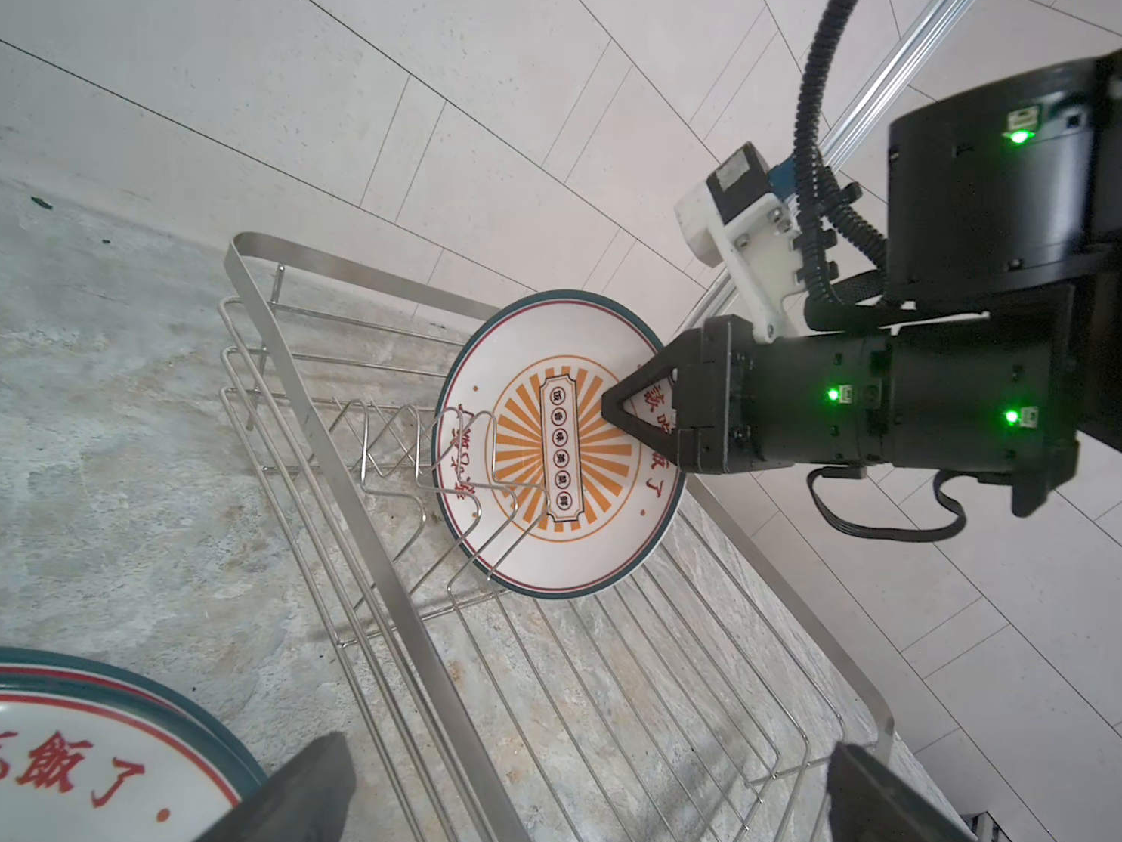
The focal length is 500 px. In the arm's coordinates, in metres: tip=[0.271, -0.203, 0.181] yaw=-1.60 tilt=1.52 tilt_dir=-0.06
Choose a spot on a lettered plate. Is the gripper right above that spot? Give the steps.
Lettered plate: pixel (5, 773)
Going straight down, the gripper lands: below the picture
Error right in the picture ≈ -0.111 m
Error up in the picture ≈ 0.034 m
Picture right, in the arm's axes = (cos(yaw), sin(yaw)) = (cos(-1.60), sin(-1.60)) = (-0.029, -1.000)
Picture up, in the arm's axes = (-sin(yaw), cos(yaw)) = (1.000, -0.029)
Move = error right · picture right + error up · picture up = -0.111 · (-0.029, -1.000) + 0.034 · (1.000, -0.029) = (0.037, 0.110) m
New position = tip + move = (0.271, -0.203) + (0.037, 0.110) = (0.308, -0.093) m
Distance to move = √(0.037² + 0.110²) = 0.116 m
Lined up (within 0.02 m)? 0.116 ≥ 0.02, so no
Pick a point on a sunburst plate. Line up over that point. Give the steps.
Sunburst plate: pixel (562, 452)
Going straight down, the gripper lands: below the picture
Error right in the picture ≈ 0.026 m
Error up in the picture ≈ 0.238 m
Picture right, in the arm's axes = (cos(yaw), sin(yaw)) = (cos(-1.60), sin(-1.60)) = (-0.029, -1.000)
Picture up, in the arm's axes = (-sin(yaw), cos(yaw)) = (1.000, -0.029)
Move = error right · picture right + error up · picture up = 0.026 · (-0.029, -1.000) + 0.238 · (1.000, -0.029) = (0.237, -0.033) m
New position = tip + move = (0.271, -0.203) + (0.237, -0.033) = (0.508, -0.236) m
Distance to move = √(0.237² + (-0.033)²) = 0.239 m
Lined up to begin with (within 0.02 m)? 0.239 ≥ 0.02, so no
